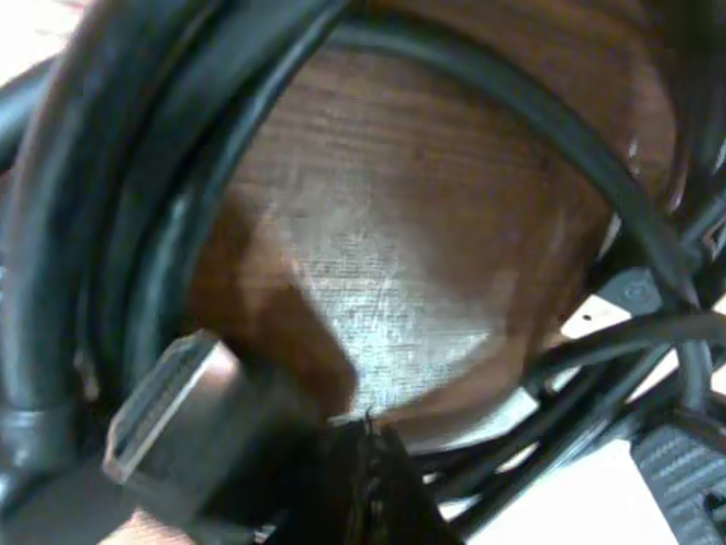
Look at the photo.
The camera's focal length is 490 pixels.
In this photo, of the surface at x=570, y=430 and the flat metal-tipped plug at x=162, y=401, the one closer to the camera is the flat metal-tipped plug at x=162, y=401.
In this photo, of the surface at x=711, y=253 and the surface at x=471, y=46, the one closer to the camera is the surface at x=471, y=46.
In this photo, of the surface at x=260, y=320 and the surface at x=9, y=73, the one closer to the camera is the surface at x=9, y=73.
